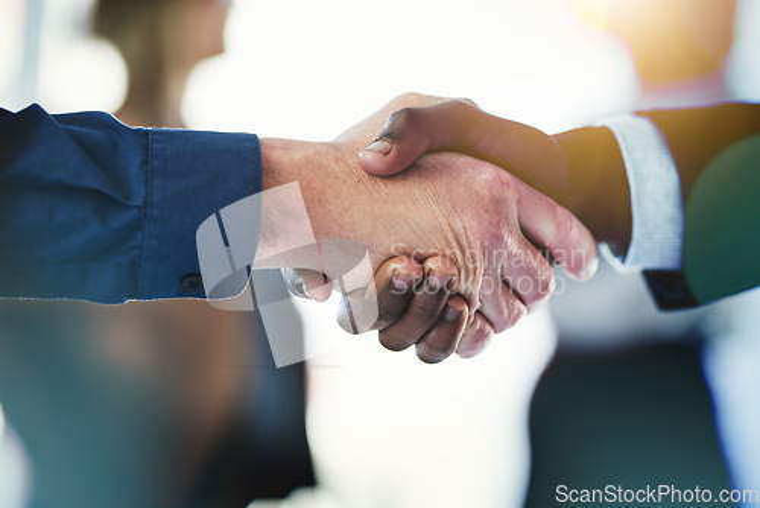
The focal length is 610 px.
Of pixel <193, 285> and pixel <452, 193>, the one farther from the camera is pixel <452, 193>.
Pixel <429, 234> is at a depth of 295 mm.
The distance between the camera and the white shirt cuff comes out to 332 mm.
Taking depth into account, pixel <429, 234> and the white shirt cuff near <649, 196> are 130 mm apart.
The direct distance between pixel <452, 193> and pixel <193, 285> works out to 130 mm.
